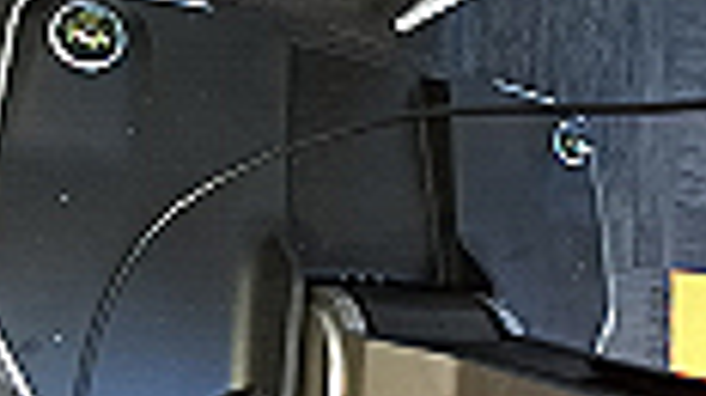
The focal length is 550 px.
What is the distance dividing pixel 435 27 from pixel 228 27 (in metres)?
0.548

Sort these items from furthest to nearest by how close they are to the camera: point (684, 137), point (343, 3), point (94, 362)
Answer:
point (684, 137) → point (343, 3) → point (94, 362)

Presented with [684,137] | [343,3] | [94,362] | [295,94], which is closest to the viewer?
[94,362]

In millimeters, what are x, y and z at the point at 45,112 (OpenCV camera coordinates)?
(-228, -63, 392)

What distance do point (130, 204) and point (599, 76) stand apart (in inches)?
41.51

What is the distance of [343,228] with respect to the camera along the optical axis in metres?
0.533

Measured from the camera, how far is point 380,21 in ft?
2.921

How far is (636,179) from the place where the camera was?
1188mm

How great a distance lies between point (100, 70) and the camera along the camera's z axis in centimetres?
41.6

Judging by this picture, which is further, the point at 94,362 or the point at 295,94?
the point at 295,94

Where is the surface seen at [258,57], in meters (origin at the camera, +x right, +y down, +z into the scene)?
(-0.086, -0.128, 0.491)

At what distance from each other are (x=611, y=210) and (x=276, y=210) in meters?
0.891

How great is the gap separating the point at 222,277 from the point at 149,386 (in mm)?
95

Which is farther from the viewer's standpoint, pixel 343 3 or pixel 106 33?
pixel 343 3

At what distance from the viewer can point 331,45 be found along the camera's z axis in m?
0.838

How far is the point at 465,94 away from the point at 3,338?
1.608ft

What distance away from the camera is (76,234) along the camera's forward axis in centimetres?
38.8

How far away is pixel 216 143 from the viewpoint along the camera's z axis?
0.455 meters

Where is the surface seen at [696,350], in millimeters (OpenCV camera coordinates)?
(771, 342, 1264)

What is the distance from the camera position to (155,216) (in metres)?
0.419

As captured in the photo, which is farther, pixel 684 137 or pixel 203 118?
pixel 684 137

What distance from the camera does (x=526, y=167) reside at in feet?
2.090

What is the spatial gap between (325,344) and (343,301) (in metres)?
0.034
